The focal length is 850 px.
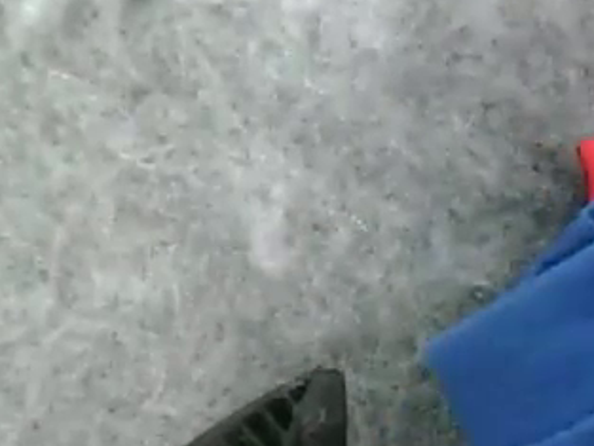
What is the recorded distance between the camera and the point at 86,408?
126 millimetres

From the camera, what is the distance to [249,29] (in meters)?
0.129

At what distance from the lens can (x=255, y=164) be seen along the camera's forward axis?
13.0 cm

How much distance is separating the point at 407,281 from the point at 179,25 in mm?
52

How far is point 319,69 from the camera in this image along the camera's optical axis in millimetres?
131

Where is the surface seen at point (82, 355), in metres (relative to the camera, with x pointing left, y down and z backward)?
(0.030, 0.019, -0.125)

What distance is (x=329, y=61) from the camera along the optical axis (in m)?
0.132

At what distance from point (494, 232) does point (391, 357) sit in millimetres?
27

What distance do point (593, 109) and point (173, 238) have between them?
7.5 centimetres

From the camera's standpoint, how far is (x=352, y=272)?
135mm

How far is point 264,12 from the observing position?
0.425ft

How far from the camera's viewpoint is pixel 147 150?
0.415 ft

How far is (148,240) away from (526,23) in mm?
70

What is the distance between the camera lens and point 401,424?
135 mm

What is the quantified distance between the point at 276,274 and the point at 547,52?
6.0 cm

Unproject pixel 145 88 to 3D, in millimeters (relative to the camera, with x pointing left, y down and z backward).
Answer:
(22, -19, -127)

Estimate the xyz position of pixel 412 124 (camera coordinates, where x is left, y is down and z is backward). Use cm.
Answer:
(-1.9, -1.6, -13.8)
